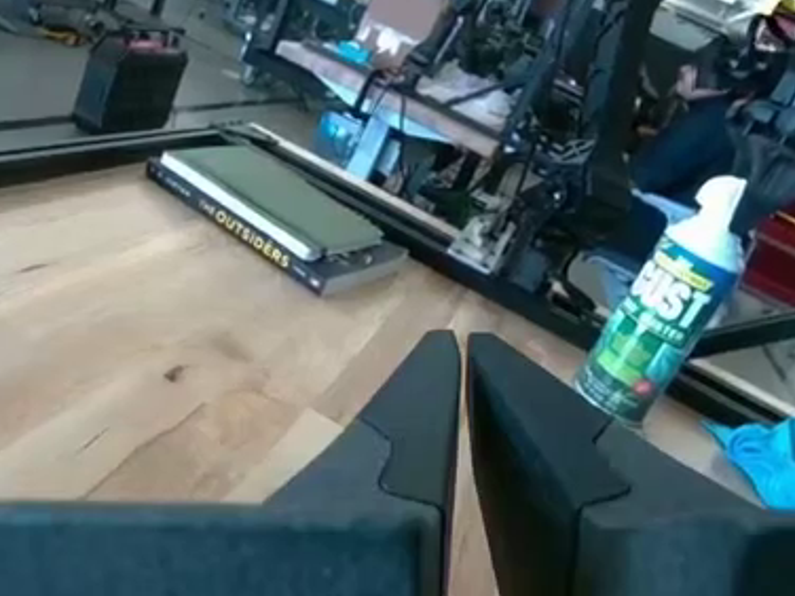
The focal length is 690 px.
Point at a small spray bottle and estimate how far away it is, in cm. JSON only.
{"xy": [667, 305], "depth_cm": 56.5}
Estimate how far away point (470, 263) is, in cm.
71.4
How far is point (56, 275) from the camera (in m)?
0.430
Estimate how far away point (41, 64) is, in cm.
340.3
